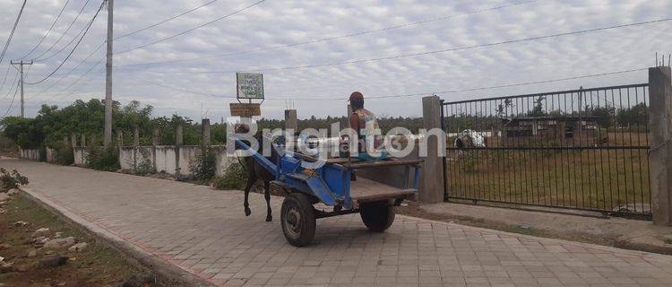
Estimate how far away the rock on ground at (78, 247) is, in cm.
698.6
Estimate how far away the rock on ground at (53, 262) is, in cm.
606.6
